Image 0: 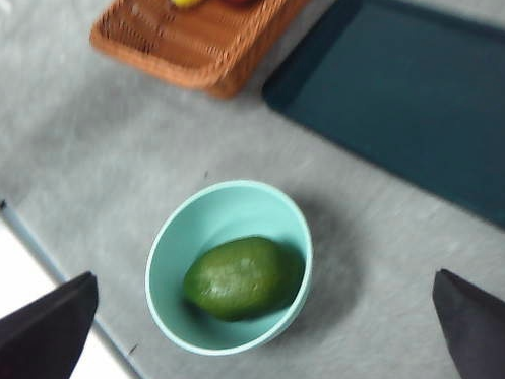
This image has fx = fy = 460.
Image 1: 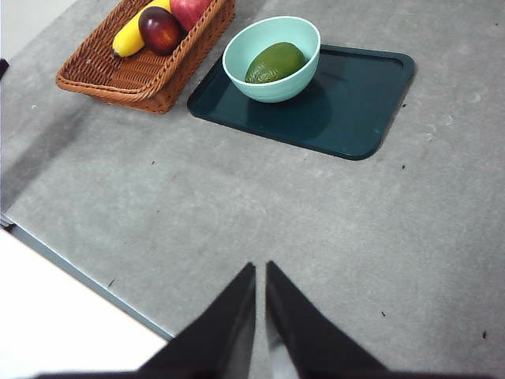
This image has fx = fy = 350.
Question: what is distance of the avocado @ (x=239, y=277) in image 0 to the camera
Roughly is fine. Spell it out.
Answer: thirty centimetres

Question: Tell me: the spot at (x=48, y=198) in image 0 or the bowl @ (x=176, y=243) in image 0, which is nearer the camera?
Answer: the bowl @ (x=176, y=243) in image 0

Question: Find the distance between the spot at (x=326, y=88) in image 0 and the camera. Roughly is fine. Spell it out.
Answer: forty-one centimetres

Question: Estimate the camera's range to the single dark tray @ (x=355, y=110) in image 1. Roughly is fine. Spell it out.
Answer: forty-two centimetres

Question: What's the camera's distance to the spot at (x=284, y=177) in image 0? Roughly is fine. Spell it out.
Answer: thirty-nine centimetres

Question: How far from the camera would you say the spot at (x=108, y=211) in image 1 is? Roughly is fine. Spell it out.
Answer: forty-three centimetres

